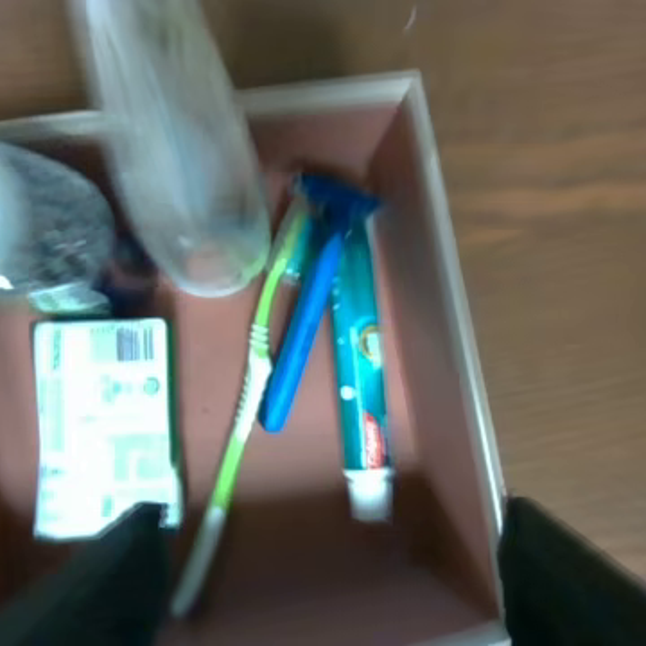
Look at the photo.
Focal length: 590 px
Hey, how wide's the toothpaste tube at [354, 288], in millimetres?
20 mm

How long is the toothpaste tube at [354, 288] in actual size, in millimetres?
127 mm

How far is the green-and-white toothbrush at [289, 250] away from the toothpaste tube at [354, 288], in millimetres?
34 mm

